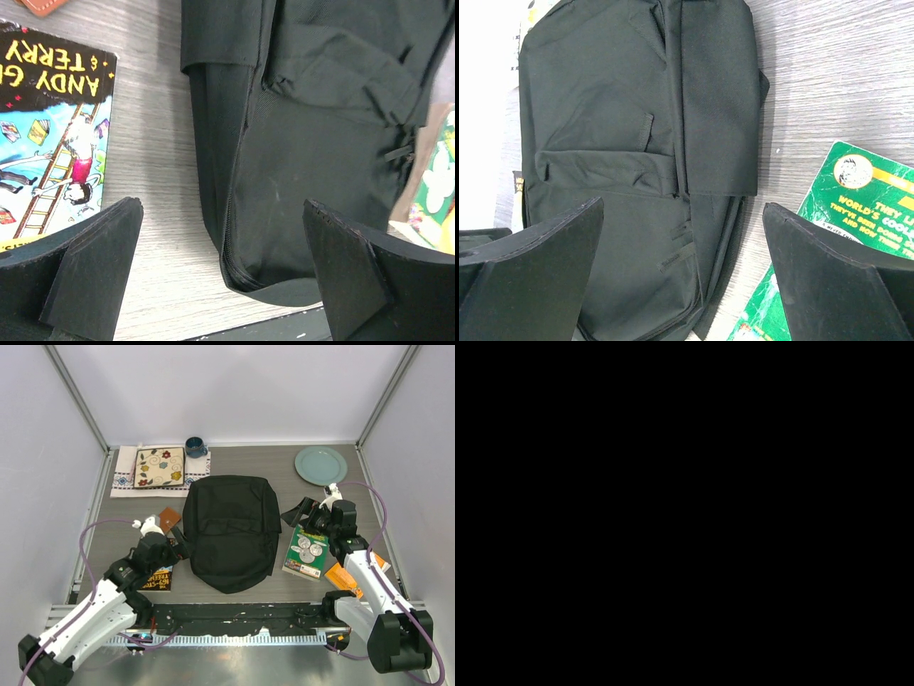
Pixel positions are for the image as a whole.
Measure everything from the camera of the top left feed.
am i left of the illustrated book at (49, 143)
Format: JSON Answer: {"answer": false}
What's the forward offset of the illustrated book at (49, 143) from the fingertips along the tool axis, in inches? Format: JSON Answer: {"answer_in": 1.7}
